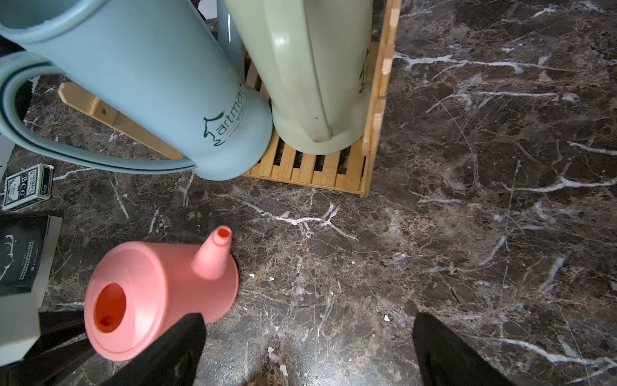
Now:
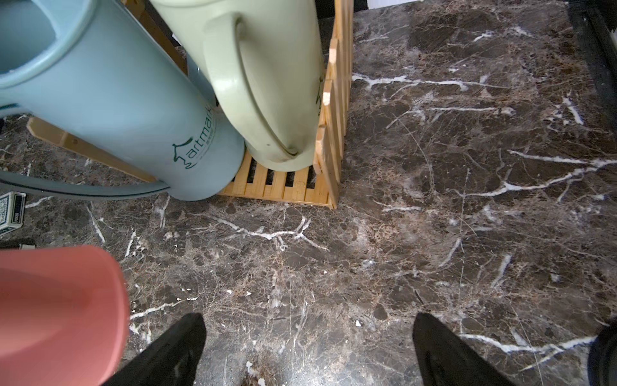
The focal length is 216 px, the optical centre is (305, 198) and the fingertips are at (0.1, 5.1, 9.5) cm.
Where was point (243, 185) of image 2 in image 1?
[270, 167]
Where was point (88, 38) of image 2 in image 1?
out of view
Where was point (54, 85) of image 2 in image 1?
[85, 42]
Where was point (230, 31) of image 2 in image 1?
out of view
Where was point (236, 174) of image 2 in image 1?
[263, 156]
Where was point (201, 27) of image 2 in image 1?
out of view
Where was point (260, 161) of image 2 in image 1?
[290, 142]
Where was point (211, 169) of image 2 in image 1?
[239, 148]
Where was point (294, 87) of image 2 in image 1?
[341, 58]
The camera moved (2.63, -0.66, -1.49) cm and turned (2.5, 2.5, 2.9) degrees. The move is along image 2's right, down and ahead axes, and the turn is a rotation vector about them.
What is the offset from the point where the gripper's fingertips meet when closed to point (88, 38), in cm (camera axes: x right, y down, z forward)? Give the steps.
Same point in image 1: out of view, so can't triangulate
Depth ≈ 14.3 cm
Right of the camera ≈ -14.4 cm
Down from the camera ≈ -9.9 cm
Offset = (right, down, depth) − fingertips = (-14.4, -9.9, 14.3) − (0.1, 5.1, 9.5) = (-14.5, -15.0, 4.8) cm
Between the fingers? no
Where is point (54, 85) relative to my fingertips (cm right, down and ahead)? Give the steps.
Same point in image 1: (85, 42)
Lens distortion: small
Without the rotation = (85, 42) rotated by (-2.5, -2.5, -2.9) degrees = (64, 61)
Disparity in y = 61 − 85 = -24 px
Pixels from centre = 61 − 198 = -137 px
Depth = (focal length × move down − pixels from centre × move ahead) ÷ disparity = (216 × (-0.66) − (-137) × (-1.49)) ÷ (-24) = (-142.56 − 204.13) ÷ (-24) = -346.69 ÷ (-24) = 14.4 cm
Right of the camera ≈ -16.7 cm
Down from the camera ≈ -7.1 cm
Offset = (right, down, depth) − fingertips = (-16.7, -7.1, 14.4) − (0.1, 5.1, 9.5) = (-16.8, -12.2, 4.9) cm
Between the fingers? no
